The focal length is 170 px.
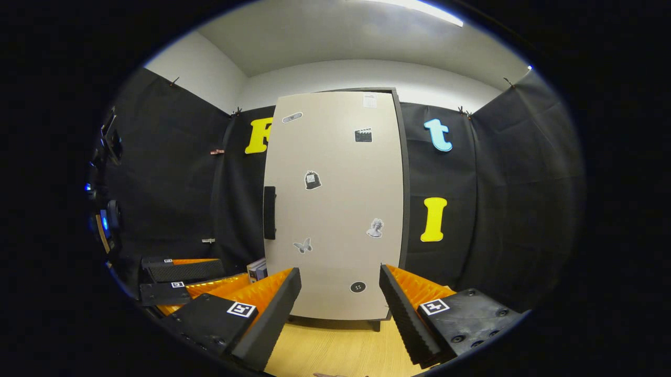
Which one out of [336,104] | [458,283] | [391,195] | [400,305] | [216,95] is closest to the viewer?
[400,305]

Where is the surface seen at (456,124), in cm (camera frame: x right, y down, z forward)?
(88.7, -57.1, 91.0)

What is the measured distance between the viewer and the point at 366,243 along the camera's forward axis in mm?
384

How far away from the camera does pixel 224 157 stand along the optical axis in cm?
104.1

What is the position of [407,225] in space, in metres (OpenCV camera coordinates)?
(0.166, 0.088, 0.360)

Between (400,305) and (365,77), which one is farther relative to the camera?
(365,77)

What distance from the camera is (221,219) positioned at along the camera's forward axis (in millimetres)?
1001

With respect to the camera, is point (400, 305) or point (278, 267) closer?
point (400, 305)

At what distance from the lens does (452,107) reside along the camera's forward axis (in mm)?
972

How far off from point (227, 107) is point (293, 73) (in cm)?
73.3

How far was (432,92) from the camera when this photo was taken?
1.041m

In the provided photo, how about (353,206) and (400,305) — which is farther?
(353,206)

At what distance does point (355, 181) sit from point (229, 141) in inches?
47.38

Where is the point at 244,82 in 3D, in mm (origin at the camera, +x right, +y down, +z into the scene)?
(-1020, -1381, 1257)

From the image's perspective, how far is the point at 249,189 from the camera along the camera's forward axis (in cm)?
101.0

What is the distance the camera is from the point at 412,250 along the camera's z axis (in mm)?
901

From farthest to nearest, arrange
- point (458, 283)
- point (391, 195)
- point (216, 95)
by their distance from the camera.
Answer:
point (216, 95)
point (458, 283)
point (391, 195)

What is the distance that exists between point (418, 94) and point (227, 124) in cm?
164.3

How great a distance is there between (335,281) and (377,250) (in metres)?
0.154

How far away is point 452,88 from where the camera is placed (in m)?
1.034

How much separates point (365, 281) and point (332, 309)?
0.512ft

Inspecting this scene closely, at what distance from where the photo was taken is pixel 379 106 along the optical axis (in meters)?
0.406

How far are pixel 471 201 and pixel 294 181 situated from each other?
1.090 m
